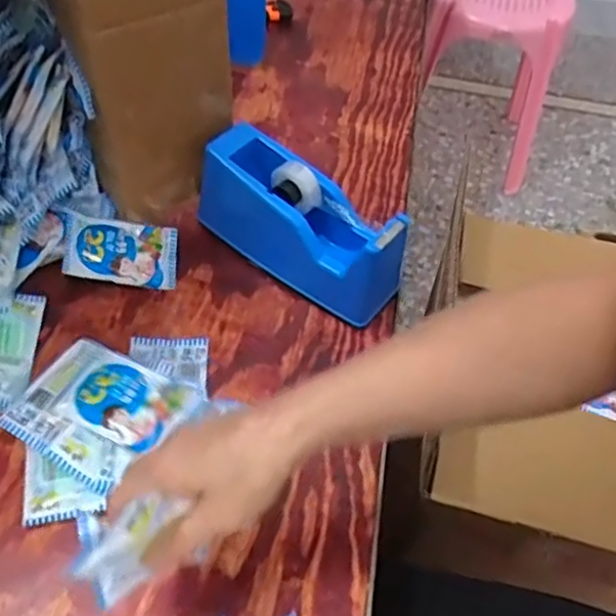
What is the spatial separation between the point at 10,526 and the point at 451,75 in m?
2.111

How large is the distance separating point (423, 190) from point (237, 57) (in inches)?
38.03

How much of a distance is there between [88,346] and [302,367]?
184 millimetres

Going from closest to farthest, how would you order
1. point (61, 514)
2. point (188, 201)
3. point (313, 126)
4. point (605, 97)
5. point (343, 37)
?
point (61, 514), point (188, 201), point (313, 126), point (343, 37), point (605, 97)

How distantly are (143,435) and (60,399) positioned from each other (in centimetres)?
7.5

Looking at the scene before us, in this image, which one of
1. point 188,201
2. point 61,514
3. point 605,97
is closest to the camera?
point 61,514

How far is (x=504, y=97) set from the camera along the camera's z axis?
6.906ft

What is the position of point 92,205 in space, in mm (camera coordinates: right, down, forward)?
(-211, -101, 633)

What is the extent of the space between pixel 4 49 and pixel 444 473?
1.745 feet

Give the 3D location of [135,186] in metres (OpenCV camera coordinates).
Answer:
(-0.162, -0.114, 0.610)

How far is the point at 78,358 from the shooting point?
1.785 feet

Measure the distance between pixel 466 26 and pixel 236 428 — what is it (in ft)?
4.792

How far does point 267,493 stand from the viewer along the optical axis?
0.363 meters

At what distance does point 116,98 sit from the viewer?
53.6 cm

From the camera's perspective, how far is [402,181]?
0.747 meters

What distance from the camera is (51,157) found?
54.7 cm

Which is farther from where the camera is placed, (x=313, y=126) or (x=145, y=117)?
(x=313, y=126)

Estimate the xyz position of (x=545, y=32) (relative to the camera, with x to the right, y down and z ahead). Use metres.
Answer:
(0.537, -0.623, 1.462)

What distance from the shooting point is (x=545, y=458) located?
58.1 cm

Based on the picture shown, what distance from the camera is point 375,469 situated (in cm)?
51.3

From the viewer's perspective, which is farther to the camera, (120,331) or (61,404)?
(120,331)

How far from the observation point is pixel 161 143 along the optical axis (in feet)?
1.959
